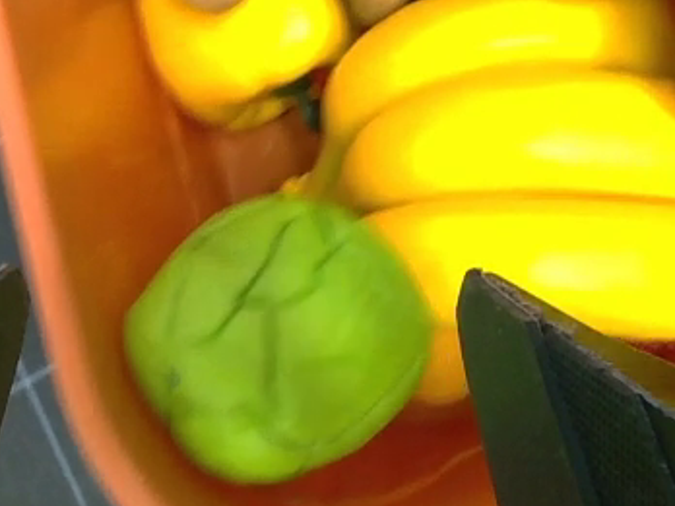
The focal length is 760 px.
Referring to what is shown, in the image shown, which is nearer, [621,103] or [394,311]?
[394,311]

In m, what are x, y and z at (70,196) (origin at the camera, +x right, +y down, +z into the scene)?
(-0.065, -0.014, 0.179)

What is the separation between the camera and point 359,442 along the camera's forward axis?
0.17 metres

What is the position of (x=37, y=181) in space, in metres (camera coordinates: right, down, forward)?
(-0.069, -0.016, 0.167)

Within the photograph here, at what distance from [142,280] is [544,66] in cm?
12.4

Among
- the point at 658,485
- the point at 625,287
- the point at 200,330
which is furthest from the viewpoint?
the point at 625,287

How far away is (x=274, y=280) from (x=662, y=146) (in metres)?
0.11

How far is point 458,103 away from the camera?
0.21 metres

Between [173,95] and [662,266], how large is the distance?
0.17 metres

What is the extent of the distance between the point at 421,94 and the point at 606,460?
0.455 feet

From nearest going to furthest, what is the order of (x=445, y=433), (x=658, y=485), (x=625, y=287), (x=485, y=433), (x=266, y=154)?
(x=658, y=485), (x=485, y=433), (x=625, y=287), (x=445, y=433), (x=266, y=154)

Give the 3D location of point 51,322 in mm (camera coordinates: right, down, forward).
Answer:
(-64, 16, 165)

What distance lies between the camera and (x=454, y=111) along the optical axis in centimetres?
20.7

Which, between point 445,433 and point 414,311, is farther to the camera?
point 445,433

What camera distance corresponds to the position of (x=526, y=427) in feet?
0.39

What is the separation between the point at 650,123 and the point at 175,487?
14.8 cm

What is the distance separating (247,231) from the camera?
17.4cm

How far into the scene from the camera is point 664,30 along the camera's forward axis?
0.702ft

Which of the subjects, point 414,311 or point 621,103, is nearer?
point 414,311

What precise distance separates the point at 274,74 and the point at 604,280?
0.12 metres

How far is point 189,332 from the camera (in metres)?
0.16

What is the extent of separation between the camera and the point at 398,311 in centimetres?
17.1

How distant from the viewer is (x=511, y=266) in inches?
7.57
